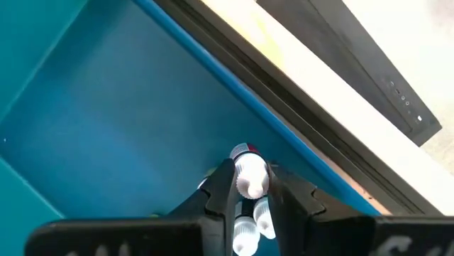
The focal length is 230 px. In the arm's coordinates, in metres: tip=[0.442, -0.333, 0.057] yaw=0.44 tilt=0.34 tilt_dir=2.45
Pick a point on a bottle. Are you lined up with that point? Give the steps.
Bottle: at (252, 178)
Spot straight below the gripper: (251, 167)
Error right in the image ≈ 0.002 m
Error up in the image ≈ -0.001 m
Image right, in the arm's axes = (cos(yaw), sin(yaw)) = (cos(0.44), sin(0.44)) = (0.905, 0.426)
Image up, in the arm's axes = (-sin(yaw), cos(yaw)) = (-0.426, 0.905)
Move = error right × image right + error up × image up = 0.002 × (0.905, 0.426) + (-0.001) × (-0.426, 0.905) = (0.002, 0.000) m
New position = tip + move = (0.442, -0.333) + (0.002, 0.000) = (0.444, -0.333) m
Length of the move = √(0.002² + 0.000²) = 0.002 m
Lined up (within 0.02 m)? 0.002 < 0.02, so yes
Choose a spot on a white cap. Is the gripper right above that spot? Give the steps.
White cap: at (262, 214)
Spot straight below the gripper: (251, 167)
Error right in the image ≈ 0.006 m
Error up in the image ≈ -0.023 m
Image right, in the arm's axes = (cos(yaw), sin(yaw)) = (cos(0.44), sin(0.44)) = (0.905, 0.426)
Image up, in the arm's axes = (-sin(yaw), cos(yaw)) = (-0.426, 0.905)
Move = error right × image right + error up × image up = 0.006 × (0.905, 0.426) + (-0.023) × (-0.426, 0.905) = (0.015, -0.018) m
New position = tip + move = (0.442, -0.333) + (0.015, -0.018) = (0.457, -0.351) m
Length of the move = √(0.015² + (-0.018)²) = 0.023 m
Lined up (within 0.02 m)? 0.023 ≥ 0.02, so no
